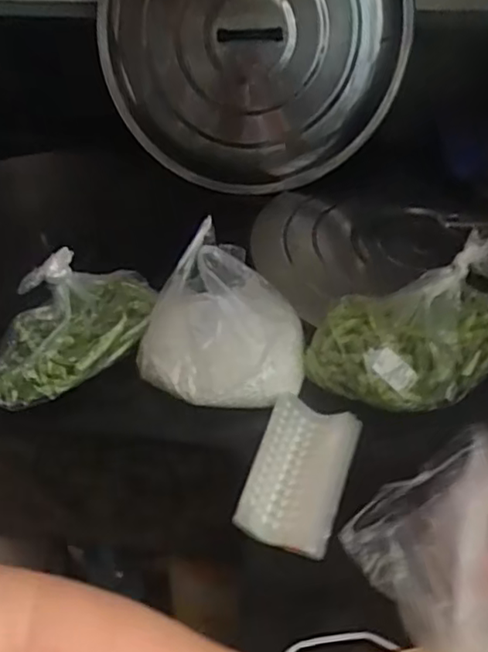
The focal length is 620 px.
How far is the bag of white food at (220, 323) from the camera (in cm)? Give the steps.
Edges: (210, 216), (210, 407)
Physical size ~ 22.3 cm
Size in pixels = 407 - 216 = 191 px
Depth = focal length * physical size / size in pixels = 620 * 22.3 / 191 = 72.4 cm
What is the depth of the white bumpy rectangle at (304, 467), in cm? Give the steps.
Edges: (316, 411), (272, 546)
Physical size ~ 15.2 cm
Size in pixels = sqrt((316 - 272)**2 + (546 - 411)**2) = 142 px
Depth = focal length * physical size / size in pixels = 620 * 15.2 / 142 = 66.4 cm
